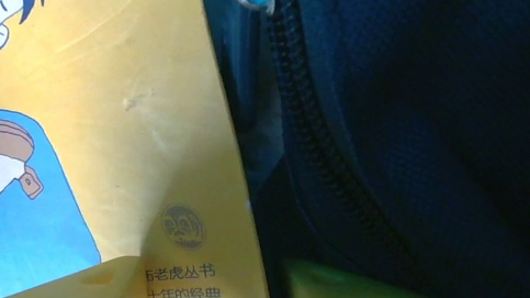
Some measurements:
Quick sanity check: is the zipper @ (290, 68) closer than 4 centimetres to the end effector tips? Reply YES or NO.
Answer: NO
